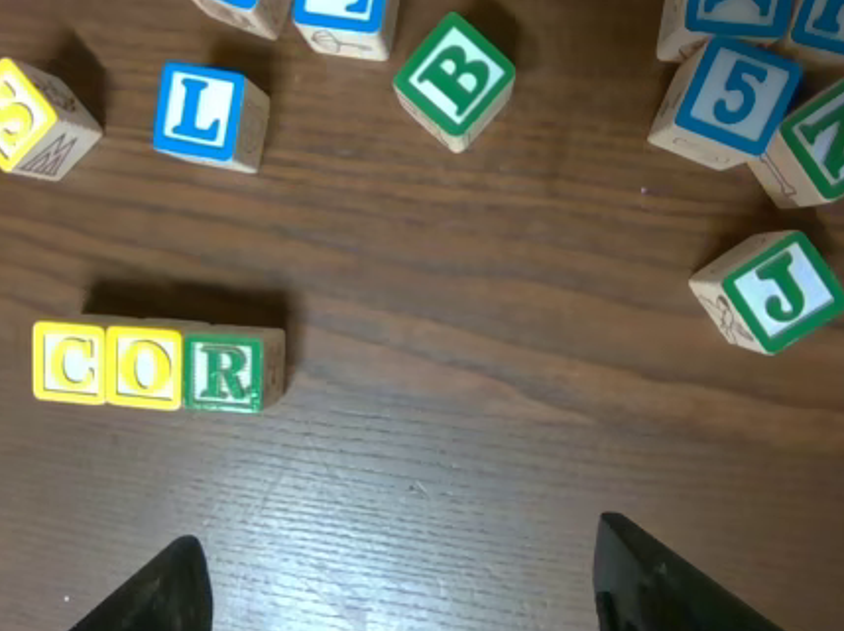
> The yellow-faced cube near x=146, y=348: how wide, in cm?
Roughly 2.8 cm.
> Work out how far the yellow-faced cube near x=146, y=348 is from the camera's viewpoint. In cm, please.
Roughly 23.4 cm.
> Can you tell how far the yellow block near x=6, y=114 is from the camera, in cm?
22.9 cm.
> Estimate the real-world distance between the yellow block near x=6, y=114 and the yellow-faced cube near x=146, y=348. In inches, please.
I get 3.9 in.
